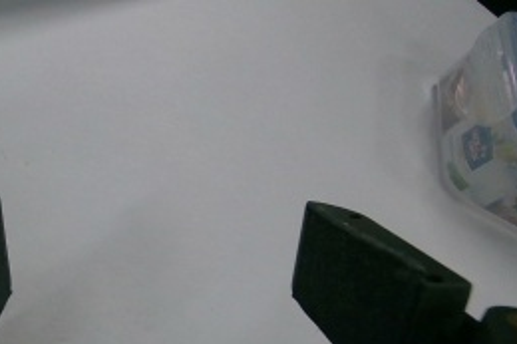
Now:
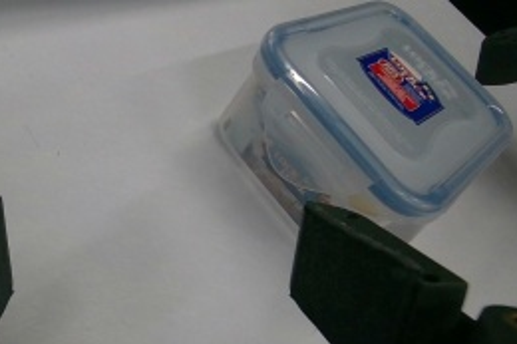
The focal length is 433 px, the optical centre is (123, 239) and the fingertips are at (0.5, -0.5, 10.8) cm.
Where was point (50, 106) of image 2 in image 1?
[21, 116]
